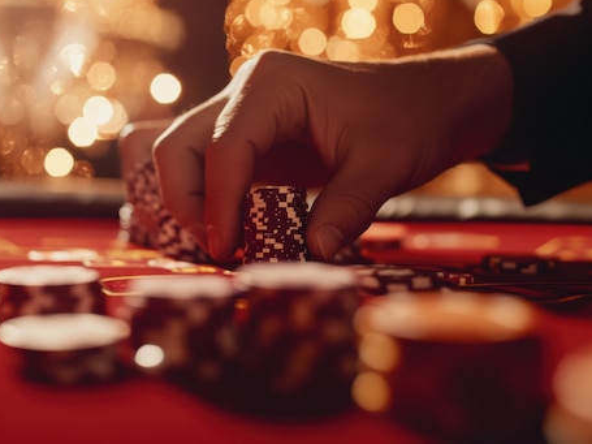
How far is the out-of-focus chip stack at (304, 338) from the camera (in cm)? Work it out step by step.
Endpoints: (296, 262), (296, 414)
Physical span ≈ 4.7 cm
Span in pixels = 414 − 262 = 152 px
Focal length ≈ 1180 px
Distance = focal length × physical span / span in pixels = 1180 × 4.7 / 152 = 36.5 cm
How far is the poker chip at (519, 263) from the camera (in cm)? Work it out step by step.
Endpoints: (481, 263), (556, 266)
Physical span ≈ 3.8 cm
Span in pixels = √((556 − 481)² + (266 − 263)²) = 75 px
Distance = focal length × physical span / span in pixels = 1180 × 3.8 / 75 = 59.8 cm
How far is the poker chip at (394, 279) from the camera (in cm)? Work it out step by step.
Endpoints: (358, 280), (437, 280)
Physical span ≈ 3.5 cm
Span in pixels = 437 − 358 = 79 px
Distance = focal length × physical span / span in pixels = 1180 × 3.5 / 79 = 52.3 cm
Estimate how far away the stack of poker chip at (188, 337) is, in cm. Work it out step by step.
Endpoints: (184, 275), (184, 384)
Physical span ≈ 3.5 cm
Span in pixels = 384 − 275 = 109 px
Distance = focal length × physical span / span in pixels = 1180 × 3.5 / 109 = 37.9 cm
